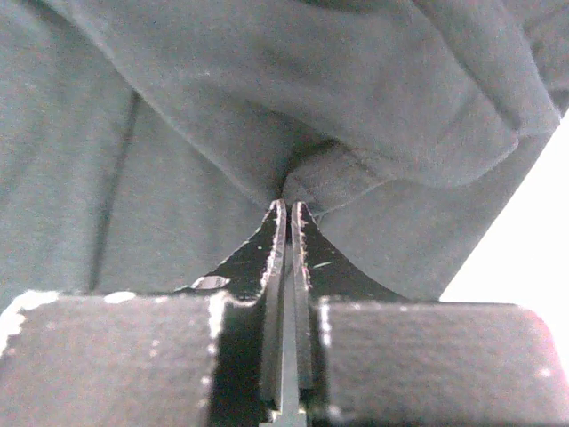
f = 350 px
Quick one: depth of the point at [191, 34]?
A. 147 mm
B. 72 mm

A

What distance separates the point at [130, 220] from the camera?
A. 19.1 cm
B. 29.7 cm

A

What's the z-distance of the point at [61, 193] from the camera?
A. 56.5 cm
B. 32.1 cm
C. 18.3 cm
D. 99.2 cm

C

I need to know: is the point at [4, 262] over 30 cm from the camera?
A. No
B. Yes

A

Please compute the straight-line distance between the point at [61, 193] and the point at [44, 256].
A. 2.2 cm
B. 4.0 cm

B

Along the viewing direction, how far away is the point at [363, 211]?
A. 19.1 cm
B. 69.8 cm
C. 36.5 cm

A

